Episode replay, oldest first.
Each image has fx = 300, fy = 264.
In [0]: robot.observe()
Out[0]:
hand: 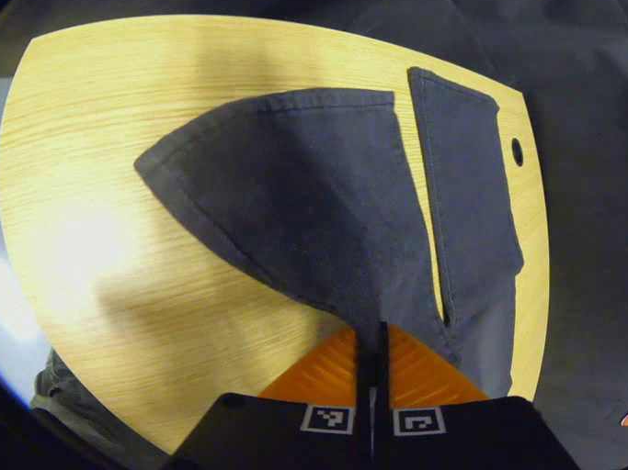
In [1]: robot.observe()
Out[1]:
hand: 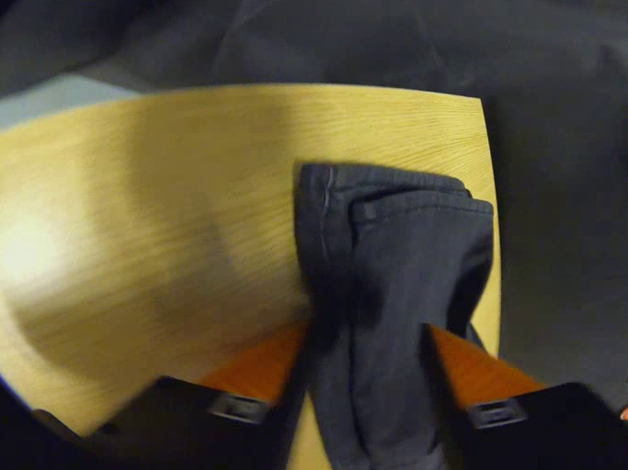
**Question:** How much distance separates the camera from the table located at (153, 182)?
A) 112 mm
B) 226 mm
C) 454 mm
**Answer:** A)

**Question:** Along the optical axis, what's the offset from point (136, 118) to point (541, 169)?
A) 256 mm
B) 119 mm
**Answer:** A)

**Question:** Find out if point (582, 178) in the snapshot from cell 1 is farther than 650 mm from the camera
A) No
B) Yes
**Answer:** A)

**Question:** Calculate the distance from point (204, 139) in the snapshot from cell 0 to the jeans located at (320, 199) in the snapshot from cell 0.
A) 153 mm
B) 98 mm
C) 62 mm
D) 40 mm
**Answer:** B)

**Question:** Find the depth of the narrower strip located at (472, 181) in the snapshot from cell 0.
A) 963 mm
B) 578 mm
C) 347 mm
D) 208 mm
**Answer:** C)

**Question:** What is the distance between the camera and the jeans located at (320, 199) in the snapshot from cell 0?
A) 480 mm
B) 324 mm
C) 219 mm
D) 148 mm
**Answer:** C)

